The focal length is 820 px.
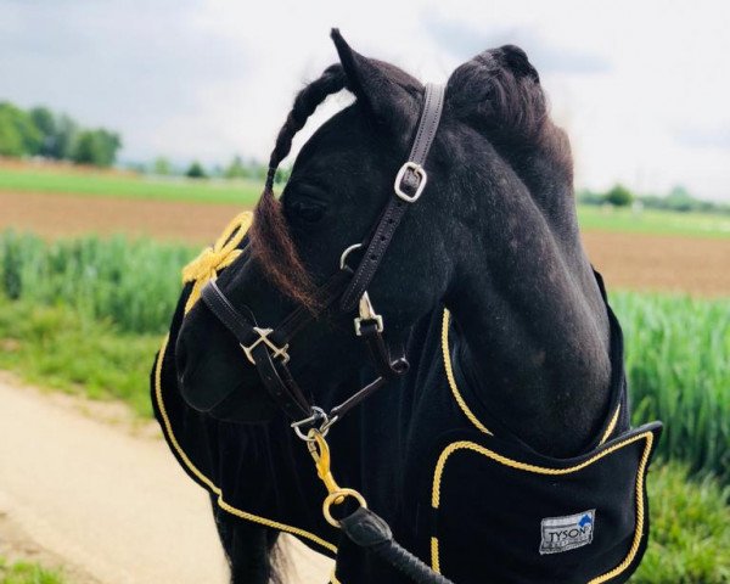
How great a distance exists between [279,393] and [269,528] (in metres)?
1.11

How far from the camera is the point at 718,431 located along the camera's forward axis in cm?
439

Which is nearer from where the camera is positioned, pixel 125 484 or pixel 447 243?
pixel 447 243

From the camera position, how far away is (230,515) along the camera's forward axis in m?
2.65

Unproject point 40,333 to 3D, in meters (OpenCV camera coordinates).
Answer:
(-2.99, 0.39, 7.59)

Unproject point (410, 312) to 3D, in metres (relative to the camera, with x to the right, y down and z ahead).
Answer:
(0.10, 0.04, 1.76)

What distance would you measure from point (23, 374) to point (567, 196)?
5.68 m

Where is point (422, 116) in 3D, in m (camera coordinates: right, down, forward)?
(0.12, -0.37, 1.73)

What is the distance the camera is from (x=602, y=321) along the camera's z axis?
6.78 ft

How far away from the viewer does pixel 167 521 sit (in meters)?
4.11

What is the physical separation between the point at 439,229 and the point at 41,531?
3.01 metres

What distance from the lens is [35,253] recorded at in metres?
9.46

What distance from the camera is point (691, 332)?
17.5 feet

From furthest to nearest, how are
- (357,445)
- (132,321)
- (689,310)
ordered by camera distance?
1. (132,321)
2. (689,310)
3. (357,445)

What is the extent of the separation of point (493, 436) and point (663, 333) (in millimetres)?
3749

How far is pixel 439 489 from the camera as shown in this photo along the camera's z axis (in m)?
1.89

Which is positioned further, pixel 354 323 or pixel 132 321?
pixel 132 321

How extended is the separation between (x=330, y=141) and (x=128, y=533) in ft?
9.35

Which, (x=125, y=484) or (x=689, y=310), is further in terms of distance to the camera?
(x=689, y=310)

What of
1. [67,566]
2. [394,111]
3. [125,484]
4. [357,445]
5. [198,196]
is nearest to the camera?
[394,111]

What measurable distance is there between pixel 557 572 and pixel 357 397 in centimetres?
65

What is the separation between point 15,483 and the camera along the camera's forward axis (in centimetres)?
443

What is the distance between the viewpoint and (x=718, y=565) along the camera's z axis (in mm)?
3439
